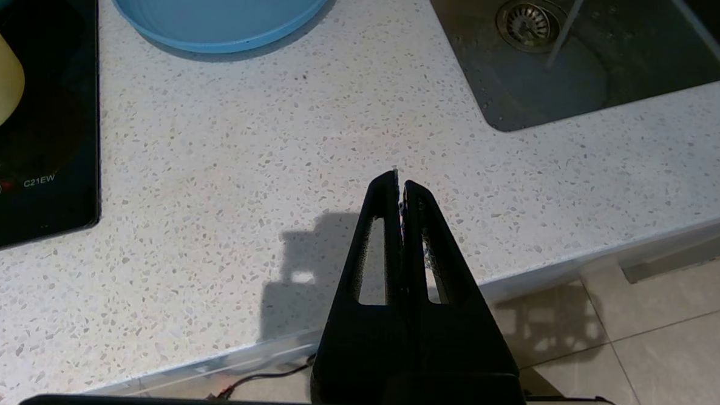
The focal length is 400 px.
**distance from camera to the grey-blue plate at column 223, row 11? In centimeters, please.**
around 34.5 cm

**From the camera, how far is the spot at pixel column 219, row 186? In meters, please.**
around 0.282 m

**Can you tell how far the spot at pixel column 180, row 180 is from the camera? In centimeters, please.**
around 28.4 cm

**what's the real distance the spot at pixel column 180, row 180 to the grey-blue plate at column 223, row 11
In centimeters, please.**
around 16.3 cm

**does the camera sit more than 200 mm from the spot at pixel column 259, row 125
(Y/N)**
Y

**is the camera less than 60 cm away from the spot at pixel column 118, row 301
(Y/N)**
Y

